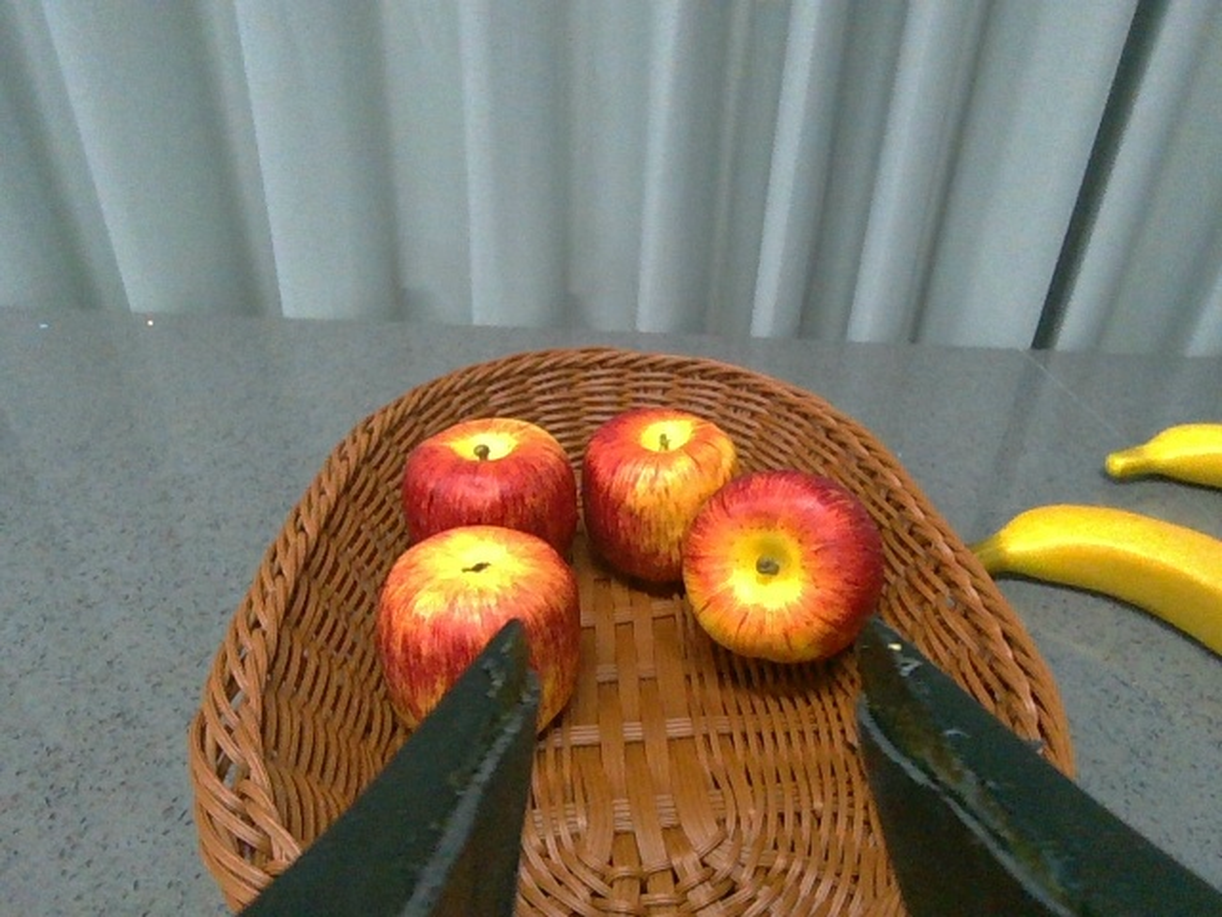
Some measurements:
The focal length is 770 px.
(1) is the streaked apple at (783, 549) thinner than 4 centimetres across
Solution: No
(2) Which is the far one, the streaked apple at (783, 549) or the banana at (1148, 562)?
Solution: The banana
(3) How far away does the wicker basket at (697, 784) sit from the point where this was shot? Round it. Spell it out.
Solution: Twenty-five centimetres
